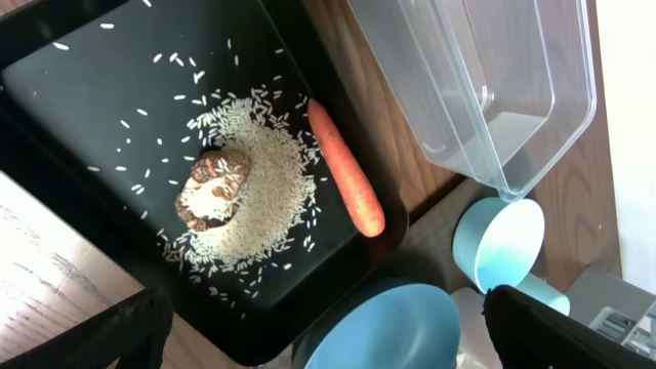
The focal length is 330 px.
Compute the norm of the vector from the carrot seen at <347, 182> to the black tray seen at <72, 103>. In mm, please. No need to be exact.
About 197 millimetres.
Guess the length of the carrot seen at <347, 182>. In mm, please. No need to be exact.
About 132 millimetres.
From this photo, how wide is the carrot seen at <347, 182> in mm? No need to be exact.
About 23 millimetres.
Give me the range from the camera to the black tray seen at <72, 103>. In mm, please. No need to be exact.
About 199 millimetres.
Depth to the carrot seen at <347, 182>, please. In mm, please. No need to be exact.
About 284 millimetres.
